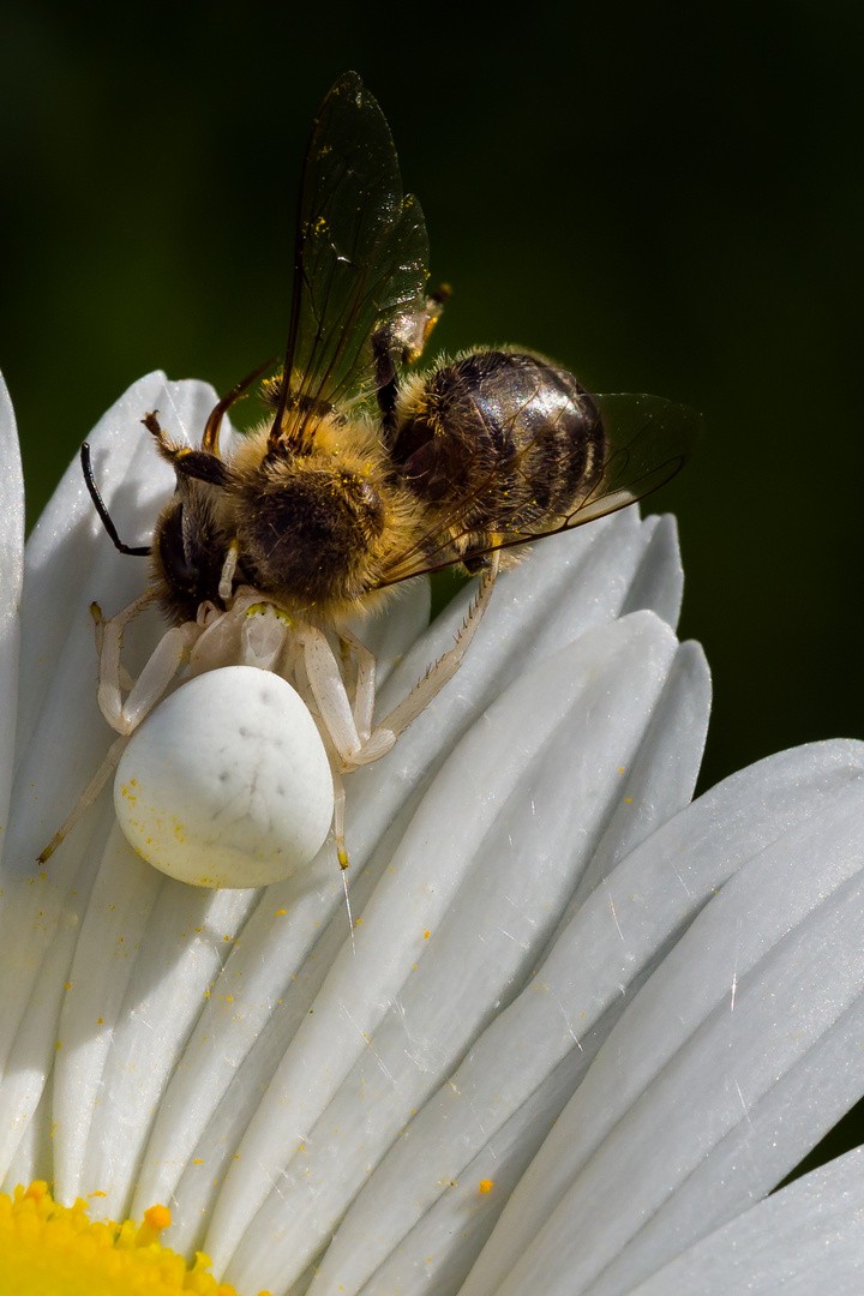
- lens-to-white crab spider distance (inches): 2.5
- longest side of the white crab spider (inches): 0.5
